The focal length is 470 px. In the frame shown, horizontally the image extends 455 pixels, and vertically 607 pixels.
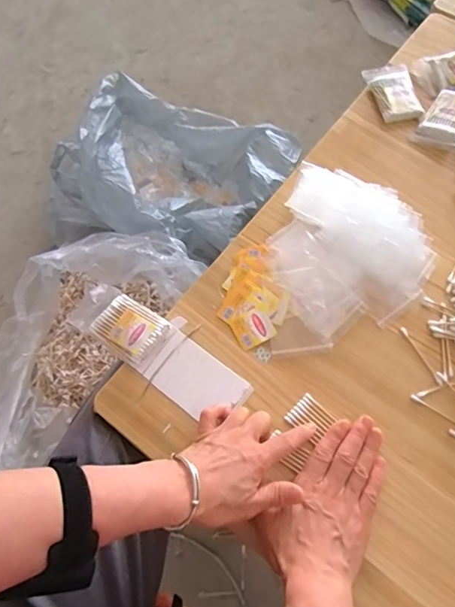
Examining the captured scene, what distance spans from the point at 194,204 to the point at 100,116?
0.294 metres

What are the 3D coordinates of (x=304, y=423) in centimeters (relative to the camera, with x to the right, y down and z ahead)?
(7.8, 12.0, 47.4)

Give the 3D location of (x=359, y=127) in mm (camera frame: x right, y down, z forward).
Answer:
(178, -237, 617)

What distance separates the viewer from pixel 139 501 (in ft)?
1.179

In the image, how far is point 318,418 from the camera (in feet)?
1.564

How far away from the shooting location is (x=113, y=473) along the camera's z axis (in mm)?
375

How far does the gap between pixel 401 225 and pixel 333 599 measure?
1.226 ft

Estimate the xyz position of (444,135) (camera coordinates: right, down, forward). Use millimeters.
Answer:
(280, -216, 592)

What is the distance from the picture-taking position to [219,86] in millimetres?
1328

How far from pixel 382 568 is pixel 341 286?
27.1cm

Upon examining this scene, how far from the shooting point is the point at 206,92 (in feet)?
4.338

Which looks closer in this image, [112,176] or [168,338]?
[168,338]

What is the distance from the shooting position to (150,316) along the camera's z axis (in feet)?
1.697

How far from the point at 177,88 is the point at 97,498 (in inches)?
53.91

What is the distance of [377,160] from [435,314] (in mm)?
223

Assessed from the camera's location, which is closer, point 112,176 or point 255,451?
point 255,451

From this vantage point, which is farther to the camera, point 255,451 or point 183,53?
point 183,53

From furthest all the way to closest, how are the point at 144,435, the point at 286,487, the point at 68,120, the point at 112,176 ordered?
the point at 68,120
the point at 112,176
the point at 144,435
the point at 286,487

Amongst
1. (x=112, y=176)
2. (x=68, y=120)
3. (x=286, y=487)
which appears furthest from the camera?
(x=68, y=120)

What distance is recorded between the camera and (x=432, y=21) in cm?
69.7

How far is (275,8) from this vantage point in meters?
1.494

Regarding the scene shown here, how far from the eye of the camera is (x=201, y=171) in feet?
3.968

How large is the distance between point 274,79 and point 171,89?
1.048ft
